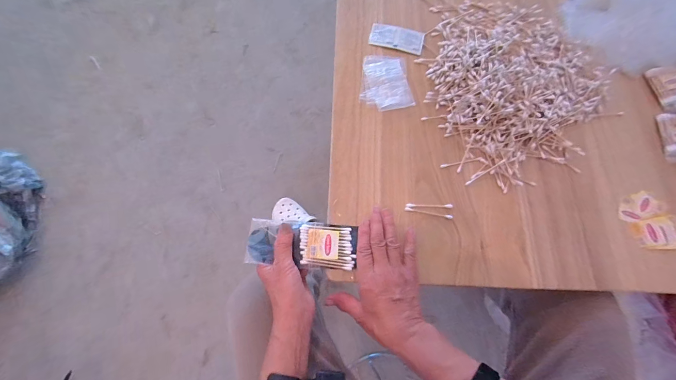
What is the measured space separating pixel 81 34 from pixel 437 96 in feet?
4.668

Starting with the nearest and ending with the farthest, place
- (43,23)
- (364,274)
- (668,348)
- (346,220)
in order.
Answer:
(364,274)
(346,220)
(668,348)
(43,23)

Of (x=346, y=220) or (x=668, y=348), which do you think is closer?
(x=346, y=220)

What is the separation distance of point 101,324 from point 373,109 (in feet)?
3.105

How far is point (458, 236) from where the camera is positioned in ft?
1.396

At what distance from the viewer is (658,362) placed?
656 millimetres

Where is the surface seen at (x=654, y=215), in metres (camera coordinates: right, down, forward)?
(0.484, 0.038, 0.442)

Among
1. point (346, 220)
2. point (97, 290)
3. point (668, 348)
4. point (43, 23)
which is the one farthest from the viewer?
point (43, 23)

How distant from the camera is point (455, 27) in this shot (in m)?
0.541

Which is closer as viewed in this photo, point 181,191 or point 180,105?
point 181,191

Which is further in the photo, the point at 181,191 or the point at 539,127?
the point at 181,191

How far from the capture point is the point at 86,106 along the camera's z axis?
40.29 inches

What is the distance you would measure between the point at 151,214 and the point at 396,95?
816 mm

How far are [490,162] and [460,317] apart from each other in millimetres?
618

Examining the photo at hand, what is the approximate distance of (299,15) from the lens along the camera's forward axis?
3.950ft

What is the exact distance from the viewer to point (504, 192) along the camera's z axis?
1.484 ft

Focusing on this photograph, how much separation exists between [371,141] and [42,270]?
1.070 m

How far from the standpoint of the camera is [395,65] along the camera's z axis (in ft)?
1.699

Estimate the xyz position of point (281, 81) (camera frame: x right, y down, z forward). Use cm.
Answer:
(-21.6, -41.5, 110.1)

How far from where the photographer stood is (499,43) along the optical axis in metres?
0.506

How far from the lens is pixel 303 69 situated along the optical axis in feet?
3.629

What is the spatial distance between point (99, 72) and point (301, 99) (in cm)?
76.8

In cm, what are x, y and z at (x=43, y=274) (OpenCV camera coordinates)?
(-88.2, 25.4, 86.3)
